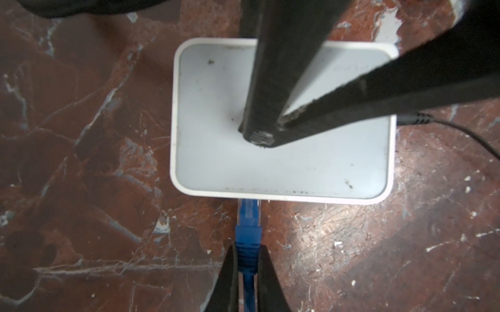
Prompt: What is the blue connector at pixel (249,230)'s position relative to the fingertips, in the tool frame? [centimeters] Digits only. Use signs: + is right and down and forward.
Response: [0.1, -1.7, 0.1]

